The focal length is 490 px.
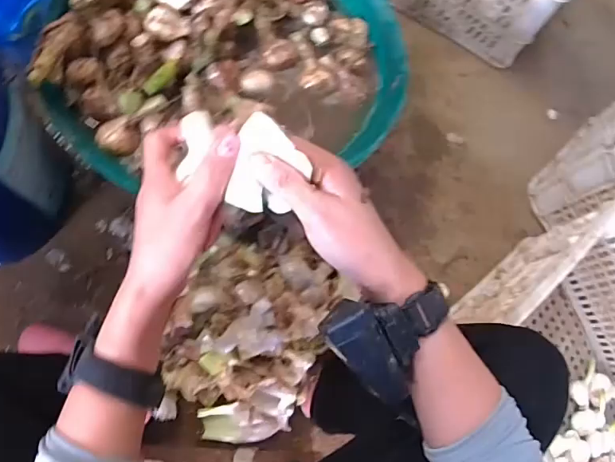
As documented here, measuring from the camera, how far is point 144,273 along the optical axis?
30.2cm

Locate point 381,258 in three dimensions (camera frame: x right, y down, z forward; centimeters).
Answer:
(4.8, 1.6, 31.1)

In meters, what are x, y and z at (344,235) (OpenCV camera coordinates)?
(0.023, 0.002, 0.306)

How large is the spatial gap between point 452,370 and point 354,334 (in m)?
0.081

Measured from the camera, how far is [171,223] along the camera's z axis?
30.7 cm

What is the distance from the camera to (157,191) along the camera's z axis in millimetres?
318

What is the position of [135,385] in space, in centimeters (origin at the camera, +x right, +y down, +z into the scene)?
(-11.3, 10.3, 30.0)

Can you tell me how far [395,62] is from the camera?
2.338 ft

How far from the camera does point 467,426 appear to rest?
0.311m

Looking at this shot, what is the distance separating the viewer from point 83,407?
0.281m

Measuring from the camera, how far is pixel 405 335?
299mm

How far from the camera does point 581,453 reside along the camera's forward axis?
74.8cm

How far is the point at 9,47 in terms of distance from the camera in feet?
2.463
